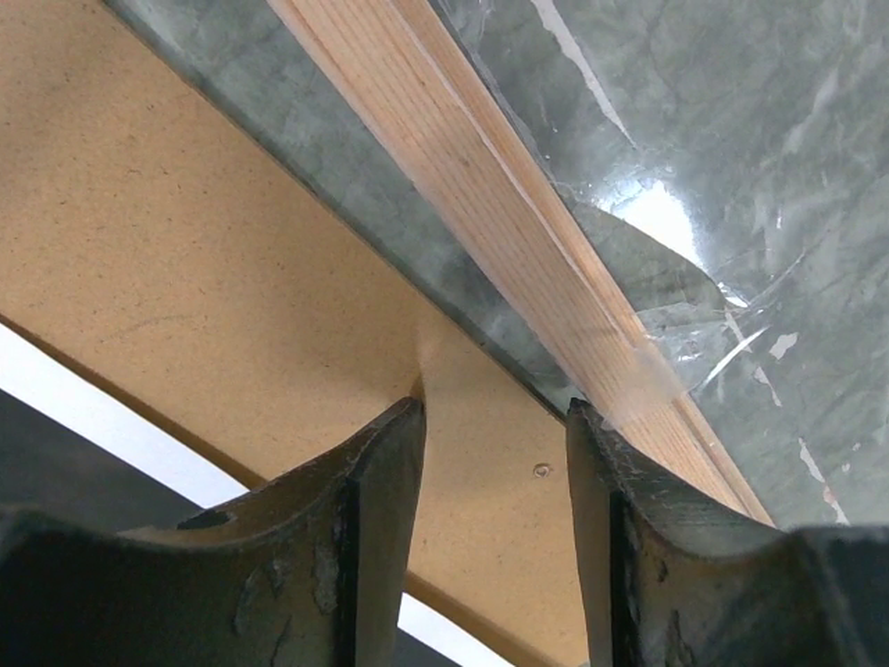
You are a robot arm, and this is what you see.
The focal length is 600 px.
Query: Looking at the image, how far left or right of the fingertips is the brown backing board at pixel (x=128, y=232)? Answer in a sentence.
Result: The side-to-side move that centers the gripper on the brown backing board at pixel (x=128, y=232) is 74 mm left.
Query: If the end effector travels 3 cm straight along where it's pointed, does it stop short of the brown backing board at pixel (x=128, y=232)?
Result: No.
